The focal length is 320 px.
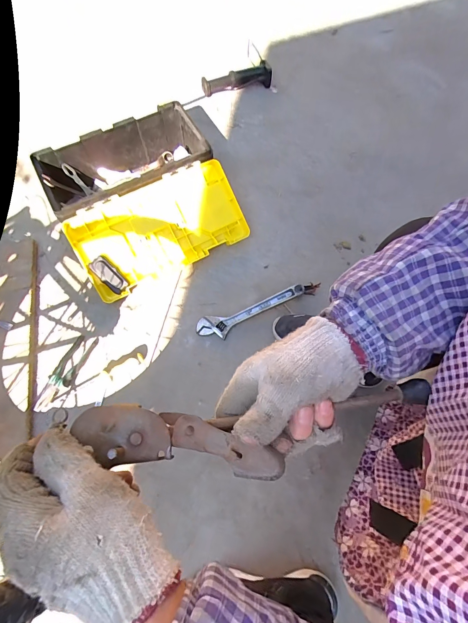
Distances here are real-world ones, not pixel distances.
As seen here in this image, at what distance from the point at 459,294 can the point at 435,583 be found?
7.95 inches

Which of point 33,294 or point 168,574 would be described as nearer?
point 168,574

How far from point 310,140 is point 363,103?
0.266 metres

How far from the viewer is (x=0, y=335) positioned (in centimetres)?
79.4

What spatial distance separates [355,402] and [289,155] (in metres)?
0.971

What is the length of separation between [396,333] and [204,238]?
71.2 centimetres

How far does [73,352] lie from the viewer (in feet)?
2.636

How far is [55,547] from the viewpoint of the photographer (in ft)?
0.612

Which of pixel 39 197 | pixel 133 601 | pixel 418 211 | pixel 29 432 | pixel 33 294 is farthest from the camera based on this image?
pixel 418 211

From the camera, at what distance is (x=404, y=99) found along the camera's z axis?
1152 mm

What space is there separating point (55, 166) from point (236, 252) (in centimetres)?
55.7

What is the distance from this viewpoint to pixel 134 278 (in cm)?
85.8

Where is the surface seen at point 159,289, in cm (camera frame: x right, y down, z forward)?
(-20.6, -6.2, 86.8)

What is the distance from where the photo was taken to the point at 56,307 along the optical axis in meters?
0.850

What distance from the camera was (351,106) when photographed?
113.7cm

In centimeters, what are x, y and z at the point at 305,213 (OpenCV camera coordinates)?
(22.3, -30.7, 98.7)

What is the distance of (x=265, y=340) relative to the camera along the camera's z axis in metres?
0.838

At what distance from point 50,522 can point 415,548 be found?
0.228 metres

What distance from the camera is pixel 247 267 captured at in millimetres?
893

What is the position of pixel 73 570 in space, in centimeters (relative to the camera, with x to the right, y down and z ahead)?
(-9.4, 15.2, 18.5)

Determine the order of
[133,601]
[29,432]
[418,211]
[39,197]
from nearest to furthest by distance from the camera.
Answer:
1. [133,601]
2. [29,432]
3. [39,197]
4. [418,211]

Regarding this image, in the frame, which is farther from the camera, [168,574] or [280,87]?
[280,87]
